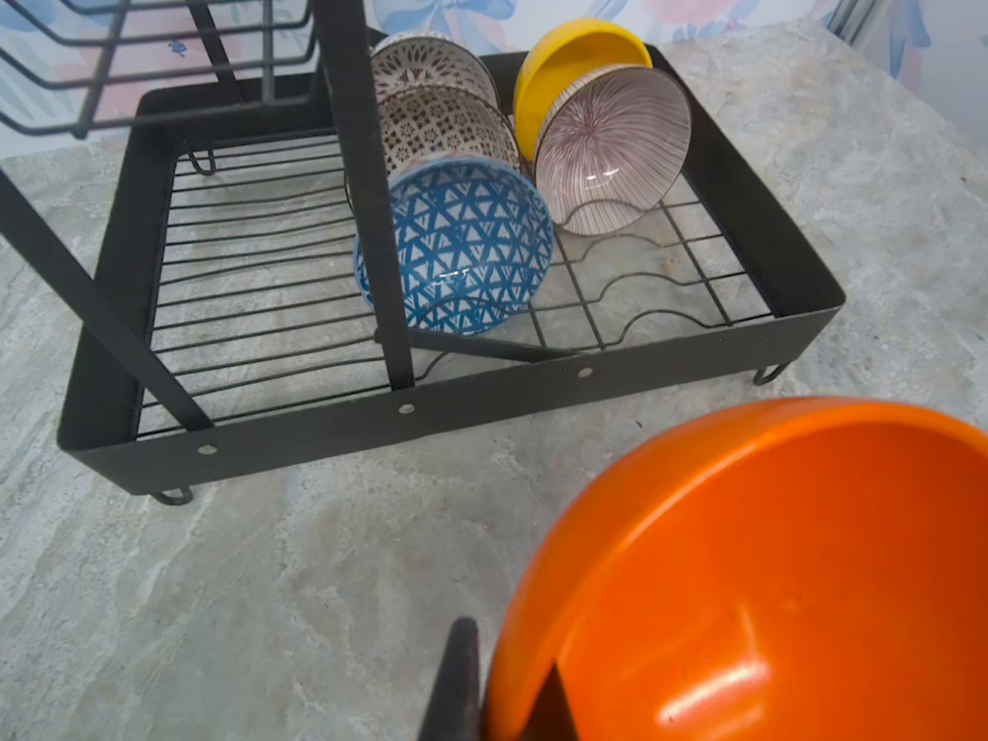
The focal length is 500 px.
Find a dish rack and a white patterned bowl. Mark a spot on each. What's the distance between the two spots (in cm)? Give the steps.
Dish rack: at (239, 363), depth ≈ 32.8 cm
White patterned bowl: at (616, 131), depth ≈ 38.4 cm
Difference across the image ≈ 30.9 cm
Depth difference = 38.4 - 32.8 = 5.6 cm
Straight-line distance = √(difference across the image² + depth difference²) = √(30.9² + 5.6²) = 31.4 cm
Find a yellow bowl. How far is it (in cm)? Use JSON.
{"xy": [587, 44], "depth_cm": 35.7}
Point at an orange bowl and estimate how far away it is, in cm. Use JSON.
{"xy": [795, 599], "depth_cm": 12.1}
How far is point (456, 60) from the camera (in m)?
0.33
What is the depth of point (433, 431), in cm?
28.2
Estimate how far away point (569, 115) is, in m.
0.36
